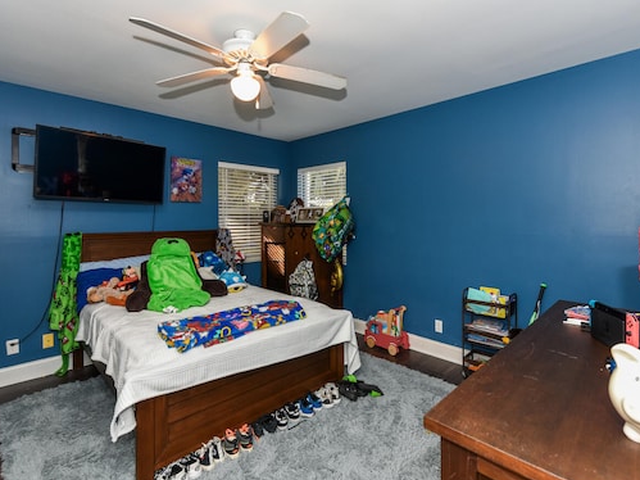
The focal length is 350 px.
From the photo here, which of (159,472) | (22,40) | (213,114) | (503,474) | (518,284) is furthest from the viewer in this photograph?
(213,114)

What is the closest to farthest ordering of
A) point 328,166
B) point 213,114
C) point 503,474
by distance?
point 503,474, point 213,114, point 328,166

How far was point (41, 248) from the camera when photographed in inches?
124

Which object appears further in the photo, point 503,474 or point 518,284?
point 518,284

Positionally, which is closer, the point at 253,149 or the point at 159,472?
the point at 159,472

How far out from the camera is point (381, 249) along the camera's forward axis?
3.93 metres

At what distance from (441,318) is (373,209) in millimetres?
1359

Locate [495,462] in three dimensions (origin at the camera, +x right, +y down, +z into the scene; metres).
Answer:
(0.39, 0.50, 0.79)

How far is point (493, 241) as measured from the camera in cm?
306

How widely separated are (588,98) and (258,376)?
3.05m

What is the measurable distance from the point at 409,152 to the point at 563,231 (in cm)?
158

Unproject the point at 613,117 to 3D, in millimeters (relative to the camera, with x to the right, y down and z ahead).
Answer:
(2063, -860, 2393)

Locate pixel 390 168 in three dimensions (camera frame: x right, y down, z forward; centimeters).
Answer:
(77, -78, 379)

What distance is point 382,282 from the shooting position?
155 inches

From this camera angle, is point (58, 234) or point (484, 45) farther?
point (58, 234)

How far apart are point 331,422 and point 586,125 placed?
110 inches

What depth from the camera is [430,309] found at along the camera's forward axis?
3511mm

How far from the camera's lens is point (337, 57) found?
243 centimetres

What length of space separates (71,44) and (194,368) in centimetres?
221

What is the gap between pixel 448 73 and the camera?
269 cm

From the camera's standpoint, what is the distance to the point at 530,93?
2.77 m

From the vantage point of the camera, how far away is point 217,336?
2.15m

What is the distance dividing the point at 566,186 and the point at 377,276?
200 cm
